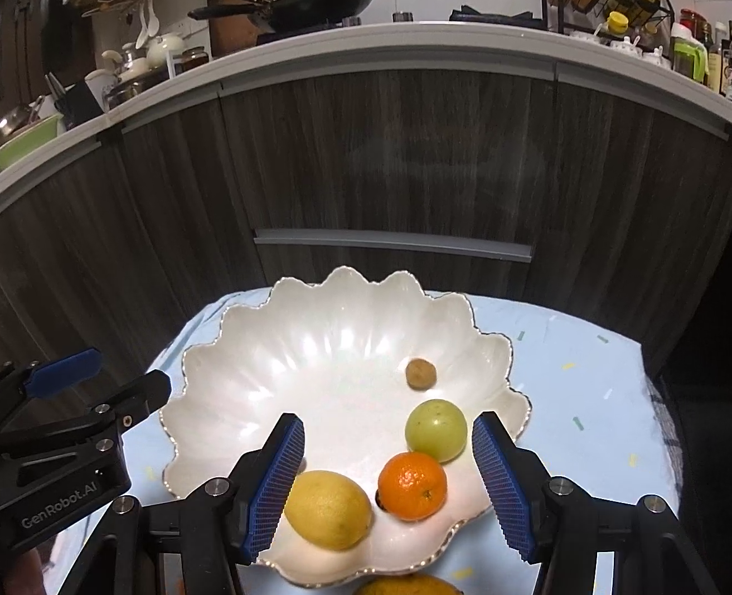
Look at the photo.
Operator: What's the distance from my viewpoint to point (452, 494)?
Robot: 20.6 cm
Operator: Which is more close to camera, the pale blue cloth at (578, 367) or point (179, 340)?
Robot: the pale blue cloth at (578, 367)
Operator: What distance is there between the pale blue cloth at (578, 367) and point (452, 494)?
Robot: 19.5 cm
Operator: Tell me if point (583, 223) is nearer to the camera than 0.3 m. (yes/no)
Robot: no
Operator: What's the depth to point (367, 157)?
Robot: 56.7 cm
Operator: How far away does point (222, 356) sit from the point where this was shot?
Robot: 30.3 cm
